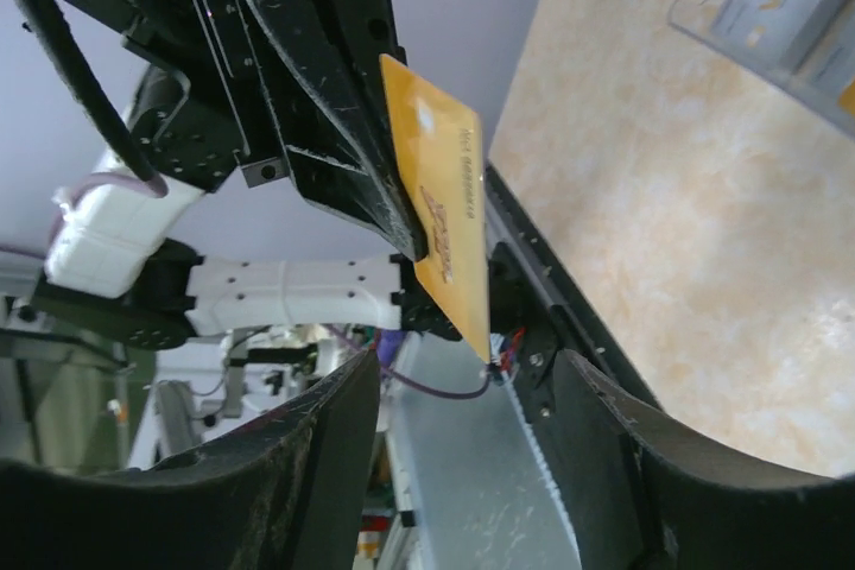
distance from fingertips to the orange-yellow credit card located at column 434, row 124?

around 6.6cm

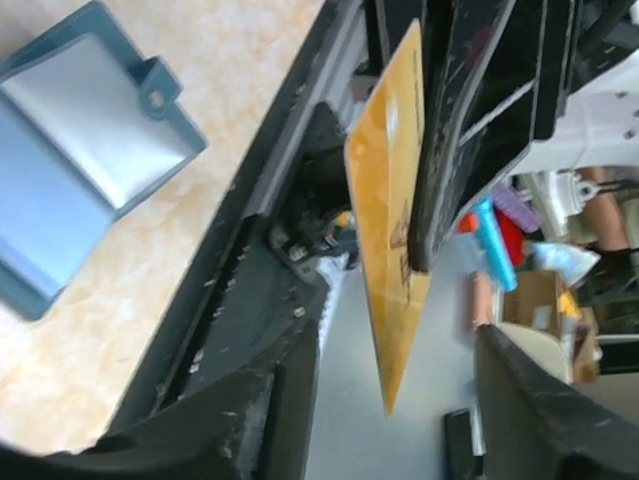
distance from fingertips to the orange-yellow credit card?

around 5.4cm

